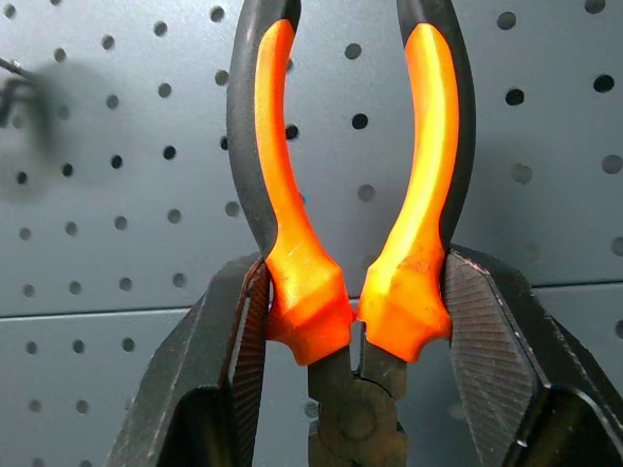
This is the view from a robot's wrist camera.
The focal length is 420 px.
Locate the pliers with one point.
(418,197)
